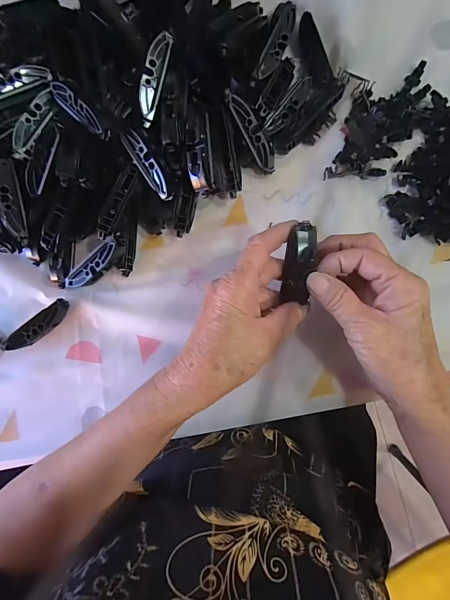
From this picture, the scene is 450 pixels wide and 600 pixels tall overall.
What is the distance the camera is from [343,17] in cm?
31.2

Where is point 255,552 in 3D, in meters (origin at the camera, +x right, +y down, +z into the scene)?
(0.022, 0.185, 0.238)

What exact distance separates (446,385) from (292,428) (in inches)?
8.19

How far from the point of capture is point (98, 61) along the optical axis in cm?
30.2

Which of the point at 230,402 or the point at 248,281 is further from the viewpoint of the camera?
the point at 230,402

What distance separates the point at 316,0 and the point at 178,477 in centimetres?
48.4

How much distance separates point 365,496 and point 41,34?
578 mm

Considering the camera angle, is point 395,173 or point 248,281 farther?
point 395,173

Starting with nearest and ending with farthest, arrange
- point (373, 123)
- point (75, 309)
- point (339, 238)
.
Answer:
point (339, 238) → point (373, 123) → point (75, 309)

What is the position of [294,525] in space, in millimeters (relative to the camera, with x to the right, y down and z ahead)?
(58, 189, 271)

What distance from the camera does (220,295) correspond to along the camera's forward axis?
229 mm

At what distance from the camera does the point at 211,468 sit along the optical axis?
12.12 inches

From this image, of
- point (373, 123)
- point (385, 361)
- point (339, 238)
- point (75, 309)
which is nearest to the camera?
point (385, 361)

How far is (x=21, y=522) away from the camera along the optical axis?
22.6 centimetres

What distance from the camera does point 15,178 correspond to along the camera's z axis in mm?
309

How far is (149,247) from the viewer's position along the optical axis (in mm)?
337

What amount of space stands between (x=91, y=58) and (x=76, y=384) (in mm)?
314

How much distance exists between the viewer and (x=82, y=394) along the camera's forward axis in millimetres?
332

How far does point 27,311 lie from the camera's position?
34.2 cm

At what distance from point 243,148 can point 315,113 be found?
76 millimetres

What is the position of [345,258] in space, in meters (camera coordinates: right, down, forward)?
(0.089, -0.031, 0.238)

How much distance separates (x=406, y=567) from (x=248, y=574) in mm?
524
